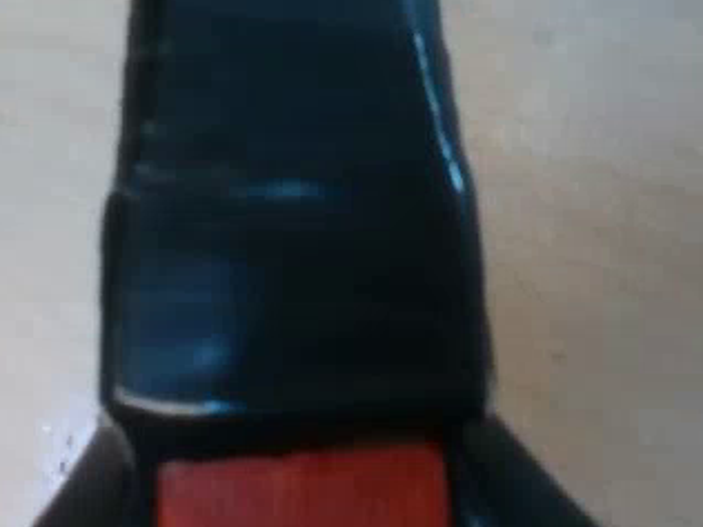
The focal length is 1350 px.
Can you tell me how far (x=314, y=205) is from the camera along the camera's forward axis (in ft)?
0.319

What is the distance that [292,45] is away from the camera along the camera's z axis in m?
0.099

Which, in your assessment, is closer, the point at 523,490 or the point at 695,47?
the point at 523,490

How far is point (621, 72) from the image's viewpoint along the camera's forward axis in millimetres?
281

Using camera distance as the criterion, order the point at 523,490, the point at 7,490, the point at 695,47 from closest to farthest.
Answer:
1. the point at 523,490
2. the point at 7,490
3. the point at 695,47

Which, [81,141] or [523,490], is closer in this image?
[523,490]

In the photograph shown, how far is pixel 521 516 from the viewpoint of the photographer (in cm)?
8.7

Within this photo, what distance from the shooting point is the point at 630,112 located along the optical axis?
11.03 inches

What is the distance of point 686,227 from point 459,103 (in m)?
0.051

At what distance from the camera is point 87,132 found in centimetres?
27.3

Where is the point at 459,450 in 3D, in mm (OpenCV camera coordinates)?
(7, 13, 96)

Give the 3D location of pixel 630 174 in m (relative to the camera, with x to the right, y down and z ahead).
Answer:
(0.056, -0.018, 0.278)

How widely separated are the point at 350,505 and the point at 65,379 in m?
0.180

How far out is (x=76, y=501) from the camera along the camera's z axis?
0.091 meters

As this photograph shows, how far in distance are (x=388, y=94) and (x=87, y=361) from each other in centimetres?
18.0

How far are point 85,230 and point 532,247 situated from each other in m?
0.090

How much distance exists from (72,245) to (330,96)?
180 mm

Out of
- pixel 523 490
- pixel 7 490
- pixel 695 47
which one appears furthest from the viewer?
pixel 695 47

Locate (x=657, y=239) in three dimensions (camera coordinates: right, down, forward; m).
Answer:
(0.061, -0.005, 0.276)

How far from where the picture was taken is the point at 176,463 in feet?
0.309

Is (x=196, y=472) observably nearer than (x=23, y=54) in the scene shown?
Yes

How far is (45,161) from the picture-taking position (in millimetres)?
272
